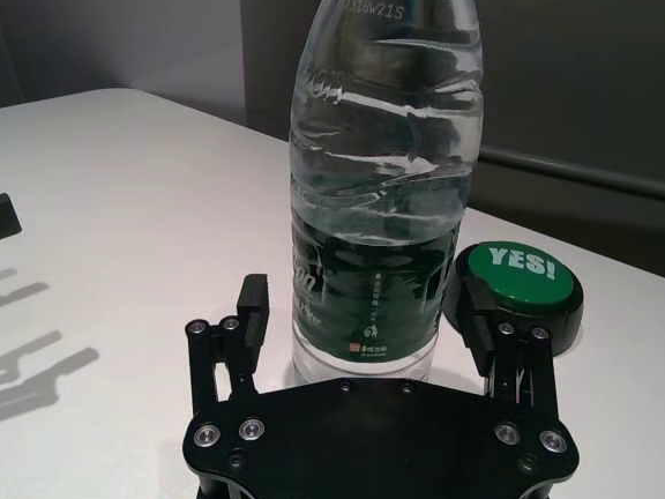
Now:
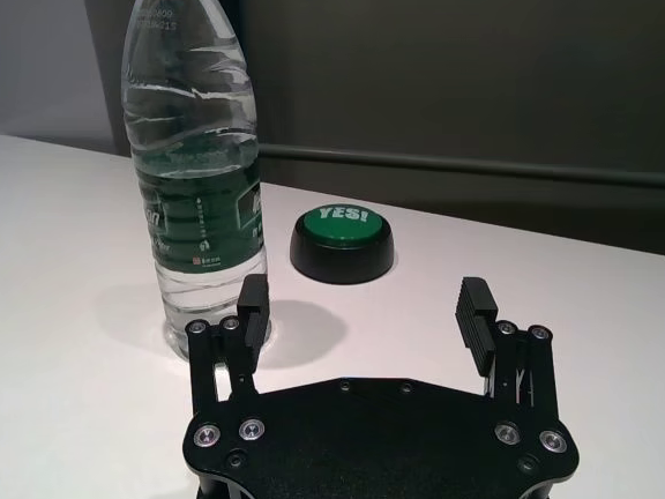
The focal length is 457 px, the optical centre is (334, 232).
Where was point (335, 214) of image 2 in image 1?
[512, 261]
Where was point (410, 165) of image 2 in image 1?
[569, 176]
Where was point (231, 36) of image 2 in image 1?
[472, 27]
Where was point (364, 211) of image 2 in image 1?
[550, 262]
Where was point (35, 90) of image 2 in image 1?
[173, 47]
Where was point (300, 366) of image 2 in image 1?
hidden
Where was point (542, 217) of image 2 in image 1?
out of view
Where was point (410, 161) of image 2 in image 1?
[570, 170]
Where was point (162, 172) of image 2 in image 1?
[335, 231]
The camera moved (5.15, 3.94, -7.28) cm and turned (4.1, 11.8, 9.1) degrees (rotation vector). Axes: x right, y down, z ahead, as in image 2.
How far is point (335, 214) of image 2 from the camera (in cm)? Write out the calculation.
Match in image 1: (512, 261)
Lens distortion: small
With the camera's turn undone = (512, 261) rotated by (-4.1, -11.8, -9.1) degrees = (416, 272)
Parallax in x = 416 - 335 = 81 px
Pixels from centre = 416 - 334 = 82 px
Depth = (focal length * move right - pixels from centre * move ahead) / parallax = (457 * 5.15 - 82 * (-7.28)) / 81 = (2353.55 - (-596.96)) / 81 = 2950.51 / 81 = 36.4 cm
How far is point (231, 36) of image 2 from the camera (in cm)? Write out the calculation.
Match in image 1: (472, 27)
Lens distortion: small
With the camera's turn undone = (472, 27) rotated by (-4.1, -11.8, -9.1) degrees = (343, 60)
Parallax in x = 343 - 231 = 112 px
Pixels from centre = 343 - 334 = 9 px
Depth = (focal length * move right - pixels from centre * move ahead) / parallax = (457 * 5.15 - 9 * (-7.28)) / 112 = (2353.55 - (-65.52)) / 112 = 2419.07 / 112 = 21.6 cm
